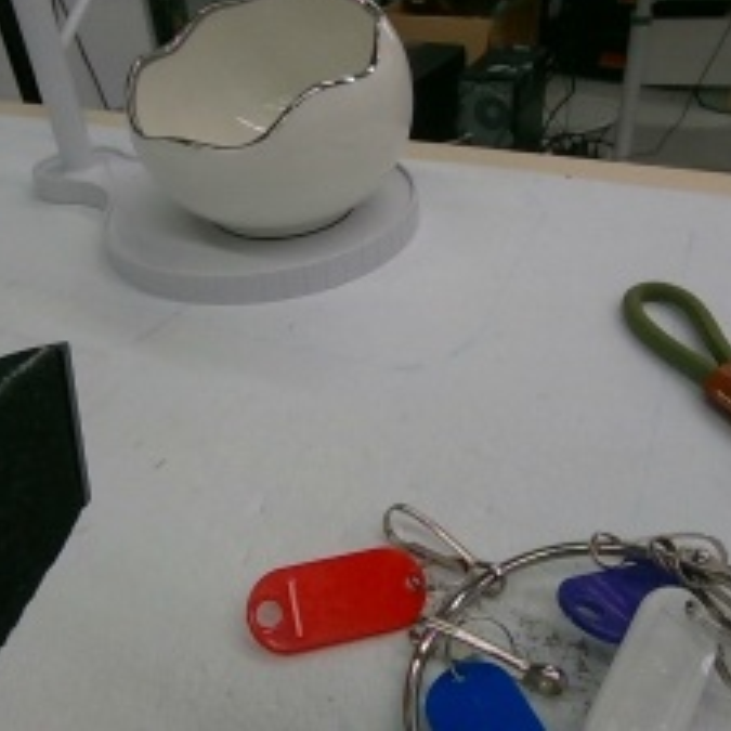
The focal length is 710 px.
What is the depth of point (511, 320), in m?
0.294
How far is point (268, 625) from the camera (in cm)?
18.4
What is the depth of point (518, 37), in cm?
251.4
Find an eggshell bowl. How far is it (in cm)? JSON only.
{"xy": [248, 89], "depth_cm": 37.8}
